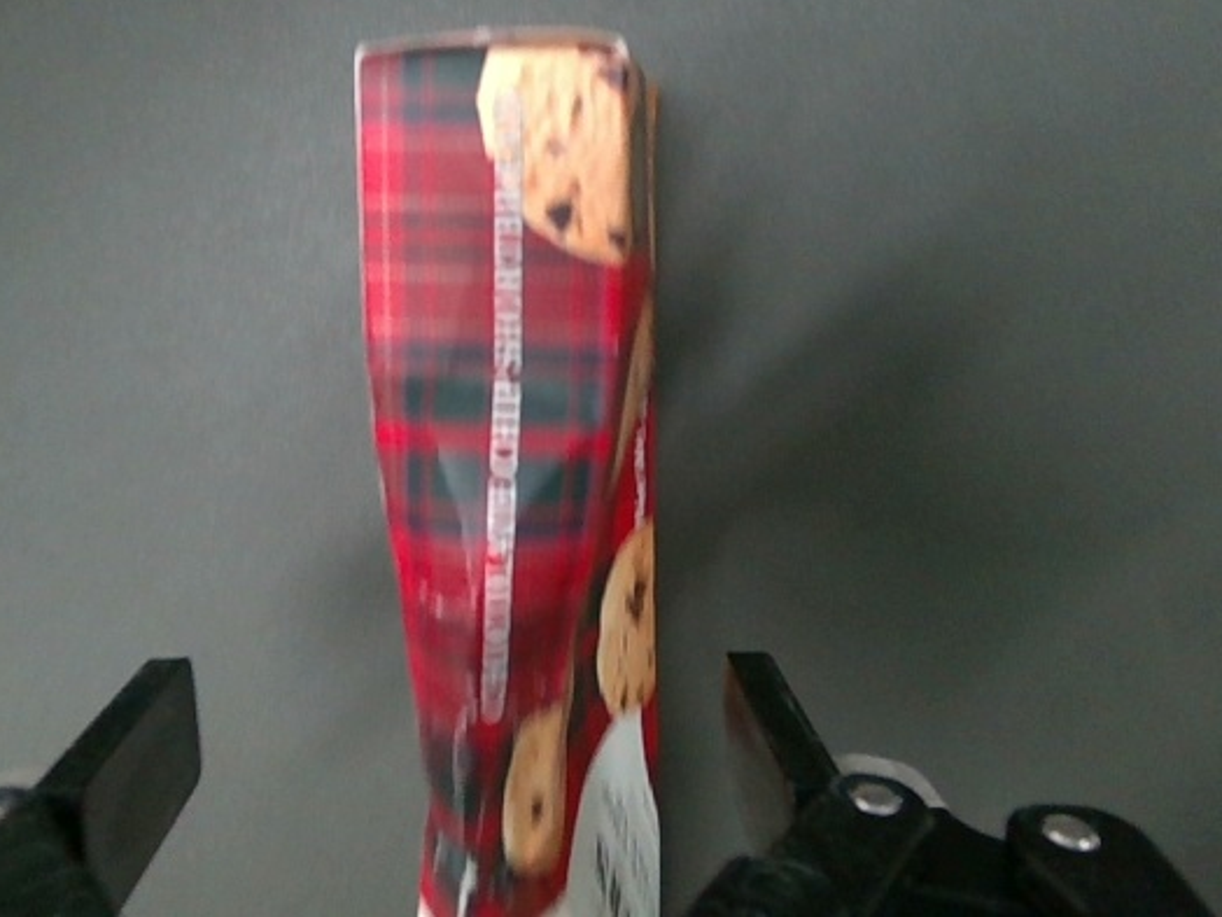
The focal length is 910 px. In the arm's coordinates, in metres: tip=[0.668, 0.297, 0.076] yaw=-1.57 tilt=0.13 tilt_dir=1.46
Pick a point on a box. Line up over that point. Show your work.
Box: pixel (509, 453)
Going straight down, the gripper lands at: (452, 658)
Offset right in the image ≈ 0.012 m
Offset up in the image ≈ 0.040 m
Image right, in the arm's axes = (cos(yaw), sin(yaw)) = (cos(-1.57), sin(-1.57)) = (0.001, -1.000)
Image up, in the arm's axes = (-sin(yaw), cos(yaw)) = (1.000, 0.001)
Move = offset right × image right + offset up × image up = 0.012 × (0.001, -1.000) + 0.040 × (1.000, 0.001) = (0.040, -0.012) m
Goal = tip + move = (0.668, 0.297) + (0.040, -0.012) = (0.708, 0.285) m
Length of the move = √(0.040² + (-0.012)²) = 0.042 m
Lined up before the move (within 0.02 m)? 0.042 ≥ 0.02, so no
